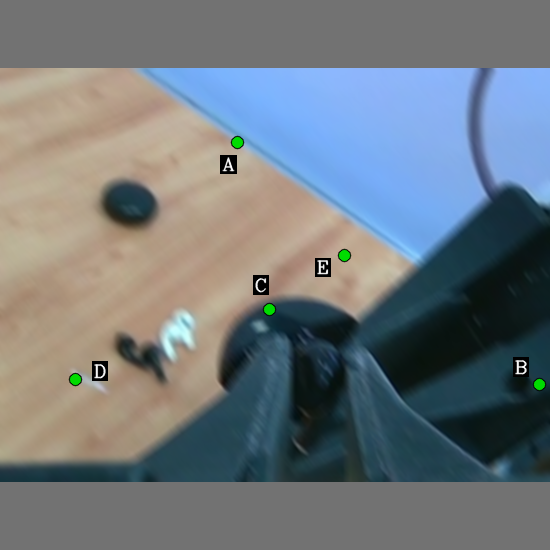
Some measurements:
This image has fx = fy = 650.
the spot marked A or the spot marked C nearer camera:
spot marked C
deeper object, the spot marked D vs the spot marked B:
spot marked D
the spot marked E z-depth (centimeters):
69.1
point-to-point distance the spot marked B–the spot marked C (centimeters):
8.9
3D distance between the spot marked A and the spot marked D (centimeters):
39.8
